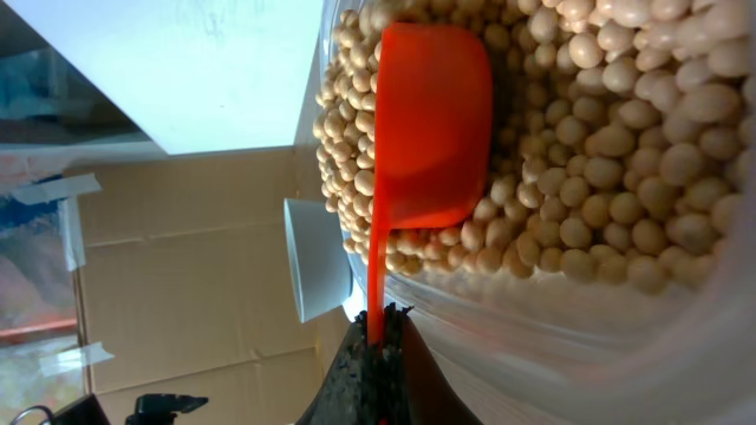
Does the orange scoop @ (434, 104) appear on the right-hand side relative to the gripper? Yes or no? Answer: Yes.
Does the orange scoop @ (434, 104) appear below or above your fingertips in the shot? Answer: Above.
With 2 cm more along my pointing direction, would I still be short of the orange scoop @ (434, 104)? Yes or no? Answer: Yes.
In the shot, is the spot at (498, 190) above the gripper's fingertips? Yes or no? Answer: Yes.
